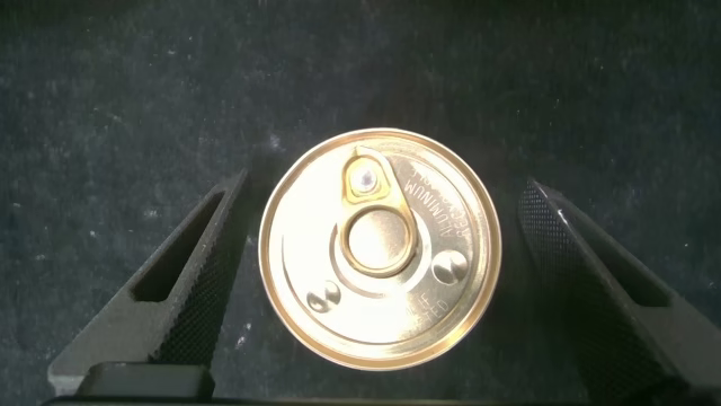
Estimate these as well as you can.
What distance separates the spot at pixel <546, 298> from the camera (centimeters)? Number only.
14
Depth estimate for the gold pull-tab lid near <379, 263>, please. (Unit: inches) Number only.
4
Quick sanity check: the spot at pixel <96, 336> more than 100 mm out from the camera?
nope
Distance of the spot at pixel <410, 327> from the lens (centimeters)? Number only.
10
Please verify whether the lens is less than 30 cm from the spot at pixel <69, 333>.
yep
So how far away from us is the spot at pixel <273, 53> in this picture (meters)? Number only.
0.13
